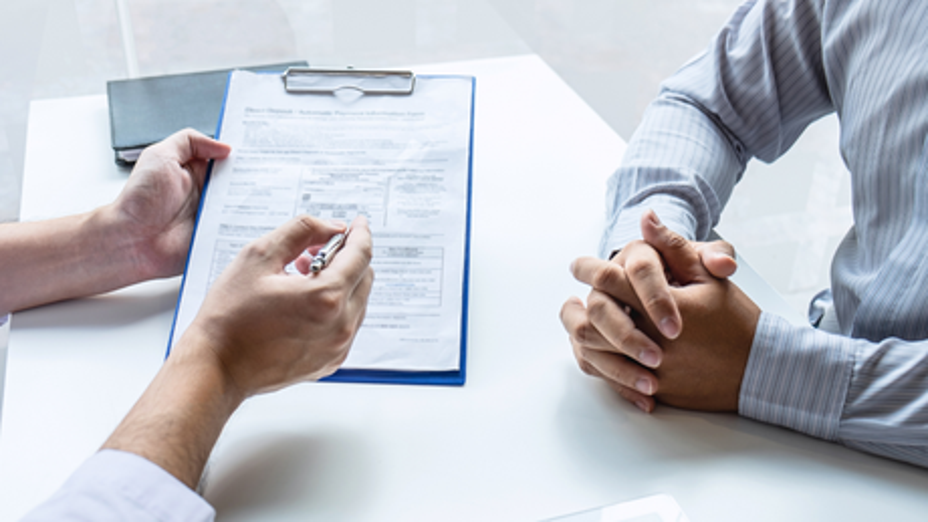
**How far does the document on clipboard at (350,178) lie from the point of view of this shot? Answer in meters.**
0.928 meters

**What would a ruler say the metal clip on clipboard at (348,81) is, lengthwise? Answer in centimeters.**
12.3 centimeters

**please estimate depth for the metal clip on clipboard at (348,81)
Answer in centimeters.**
99.0 centimeters

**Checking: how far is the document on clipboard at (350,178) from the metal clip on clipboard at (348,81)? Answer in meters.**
0.113 meters

